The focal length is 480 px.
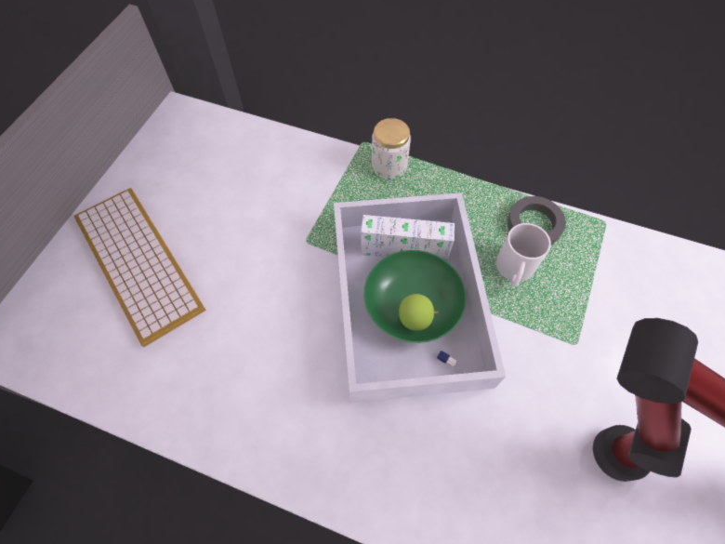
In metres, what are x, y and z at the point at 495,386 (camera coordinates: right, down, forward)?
(0.236, 0.202, 0.842)

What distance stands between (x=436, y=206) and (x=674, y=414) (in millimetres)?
555

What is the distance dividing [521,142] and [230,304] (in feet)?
5.412

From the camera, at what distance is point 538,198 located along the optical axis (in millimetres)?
1022

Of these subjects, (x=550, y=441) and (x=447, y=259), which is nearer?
(x=550, y=441)

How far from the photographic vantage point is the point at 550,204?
101.5 centimetres

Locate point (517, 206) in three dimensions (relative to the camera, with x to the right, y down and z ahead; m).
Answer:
(0.328, -0.138, 1.012)

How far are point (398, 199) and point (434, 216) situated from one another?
0.326 ft

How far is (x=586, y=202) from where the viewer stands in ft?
6.430

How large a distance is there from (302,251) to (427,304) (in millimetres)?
293

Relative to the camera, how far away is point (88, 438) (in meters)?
1.528

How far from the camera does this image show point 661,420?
1.924 ft

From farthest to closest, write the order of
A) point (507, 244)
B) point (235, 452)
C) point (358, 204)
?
point (358, 204) > point (507, 244) > point (235, 452)

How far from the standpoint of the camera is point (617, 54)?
238.5 cm

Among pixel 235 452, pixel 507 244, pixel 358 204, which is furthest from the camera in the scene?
pixel 358 204

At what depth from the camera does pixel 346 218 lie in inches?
38.75

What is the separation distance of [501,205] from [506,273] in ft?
0.588

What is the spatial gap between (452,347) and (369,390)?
0.648 feet

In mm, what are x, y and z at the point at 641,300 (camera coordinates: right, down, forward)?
(548, 57, 936)

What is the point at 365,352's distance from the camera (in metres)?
0.883

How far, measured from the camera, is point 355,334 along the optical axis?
0.900 m

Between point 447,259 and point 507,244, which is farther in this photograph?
point 447,259
